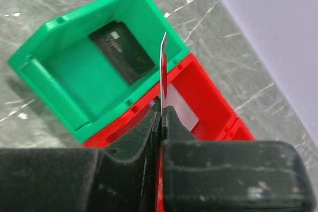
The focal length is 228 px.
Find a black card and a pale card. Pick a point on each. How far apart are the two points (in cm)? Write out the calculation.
Black card: pixel (122, 52), depth ≈ 34.6 cm
Pale card: pixel (182, 110), depth ≈ 37.6 cm
Offset across the image ≈ 13.2 cm
Depth offset = 37.6 − 34.6 = 3.0 cm
Total distance = √(offset across the image² + depth offset²) = √(13.2² + 3.0²) = 13.5 cm
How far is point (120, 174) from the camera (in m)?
0.044
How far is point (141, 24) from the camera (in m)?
0.336
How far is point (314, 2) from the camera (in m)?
0.435
